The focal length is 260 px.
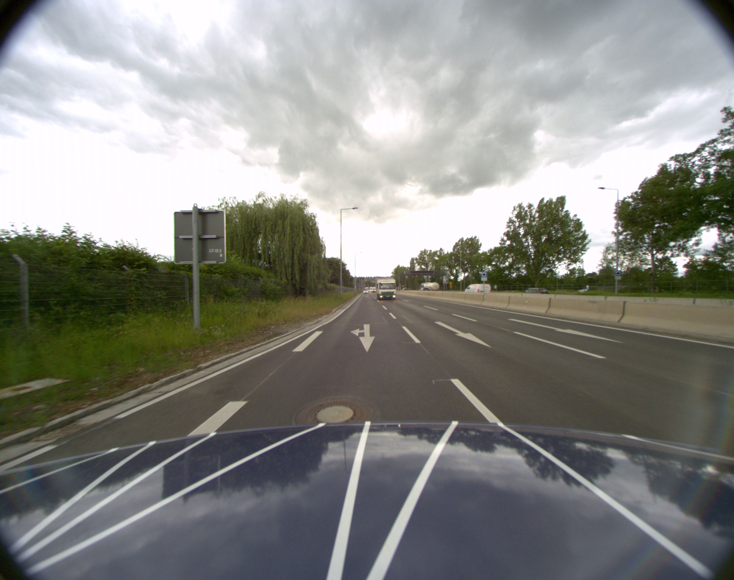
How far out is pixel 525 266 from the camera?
181 feet

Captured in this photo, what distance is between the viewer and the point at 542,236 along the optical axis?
44.8 m

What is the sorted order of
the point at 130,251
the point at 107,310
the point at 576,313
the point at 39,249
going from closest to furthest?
the point at 39,249, the point at 107,310, the point at 130,251, the point at 576,313

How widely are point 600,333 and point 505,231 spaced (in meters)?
47.7

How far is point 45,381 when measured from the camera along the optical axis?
15.1 ft

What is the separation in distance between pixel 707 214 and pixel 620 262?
26005 mm

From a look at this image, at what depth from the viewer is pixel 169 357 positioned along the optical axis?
19.7 ft

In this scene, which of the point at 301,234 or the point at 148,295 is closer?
the point at 148,295

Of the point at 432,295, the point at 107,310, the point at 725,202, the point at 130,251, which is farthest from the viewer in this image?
the point at 432,295

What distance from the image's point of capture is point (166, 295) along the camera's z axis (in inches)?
383

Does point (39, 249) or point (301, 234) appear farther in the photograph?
point (301, 234)

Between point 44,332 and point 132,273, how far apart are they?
3.59 m

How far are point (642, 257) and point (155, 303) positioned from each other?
5473cm

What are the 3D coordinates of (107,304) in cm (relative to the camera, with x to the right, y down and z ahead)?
(-792, 36, 783)

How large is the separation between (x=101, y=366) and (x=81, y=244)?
17.8ft

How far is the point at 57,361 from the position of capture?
508cm

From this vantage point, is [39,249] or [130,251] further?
[130,251]

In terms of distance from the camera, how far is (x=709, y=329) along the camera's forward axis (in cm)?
646

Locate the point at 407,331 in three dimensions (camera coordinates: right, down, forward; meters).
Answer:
(1.47, 1.44, 9.67)

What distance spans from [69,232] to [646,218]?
33.7m

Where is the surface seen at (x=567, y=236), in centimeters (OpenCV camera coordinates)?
(3322, -947, 4312)

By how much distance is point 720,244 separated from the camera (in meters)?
26.7

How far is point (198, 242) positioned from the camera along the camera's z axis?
860 cm
